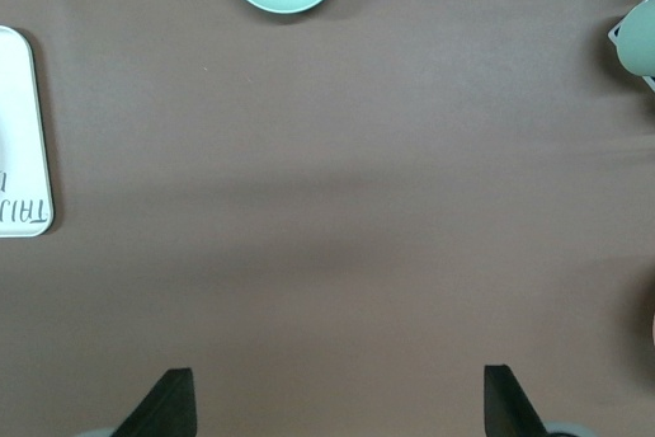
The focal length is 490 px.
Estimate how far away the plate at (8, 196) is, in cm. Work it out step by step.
True size: about 26.7 cm
Edges: (8, 28), (8, 236)
Apparent size = 236 - 28 = 208 px
Depth = focal length * true size / apparent size = 490 * 26.7 / 208 = 62.9 cm
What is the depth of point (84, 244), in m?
0.650
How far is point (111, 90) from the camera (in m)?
0.614
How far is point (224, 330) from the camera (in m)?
0.659
